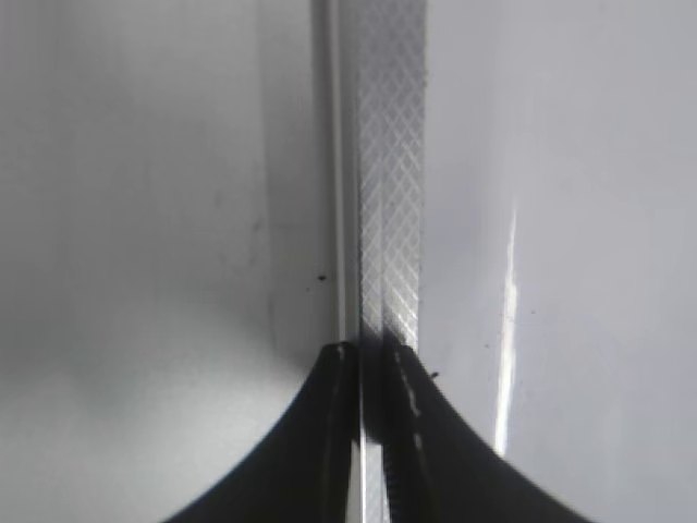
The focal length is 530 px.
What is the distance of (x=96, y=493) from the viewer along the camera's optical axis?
0.365 ft

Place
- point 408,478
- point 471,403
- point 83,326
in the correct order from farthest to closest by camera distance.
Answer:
point 471,403 > point 83,326 > point 408,478

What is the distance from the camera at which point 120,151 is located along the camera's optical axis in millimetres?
92

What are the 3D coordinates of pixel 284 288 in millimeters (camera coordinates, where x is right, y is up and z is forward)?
(-13, -9, 108)

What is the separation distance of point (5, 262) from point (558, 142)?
0.11 metres

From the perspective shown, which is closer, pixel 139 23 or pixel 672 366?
pixel 139 23

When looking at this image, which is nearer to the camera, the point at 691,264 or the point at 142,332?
the point at 142,332

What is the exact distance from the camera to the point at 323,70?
0.319ft

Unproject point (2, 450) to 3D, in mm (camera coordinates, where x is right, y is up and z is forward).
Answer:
(-66, -40, 103)

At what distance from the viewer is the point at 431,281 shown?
0.382ft

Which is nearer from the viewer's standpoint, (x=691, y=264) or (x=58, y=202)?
(x=58, y=202)

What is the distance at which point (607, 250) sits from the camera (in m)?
0.13

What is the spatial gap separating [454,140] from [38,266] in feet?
0.27

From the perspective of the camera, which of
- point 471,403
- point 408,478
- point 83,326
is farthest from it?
point 471,403

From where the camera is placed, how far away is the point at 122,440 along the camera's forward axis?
0.360 ft

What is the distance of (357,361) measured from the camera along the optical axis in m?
0.11

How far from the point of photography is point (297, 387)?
118 millimetres

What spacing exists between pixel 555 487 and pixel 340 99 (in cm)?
12.7

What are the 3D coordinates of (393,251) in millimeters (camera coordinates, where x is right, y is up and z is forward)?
(9, -1, 102)

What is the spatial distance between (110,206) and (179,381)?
0.127 feet

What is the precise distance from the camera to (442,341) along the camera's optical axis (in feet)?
0.40
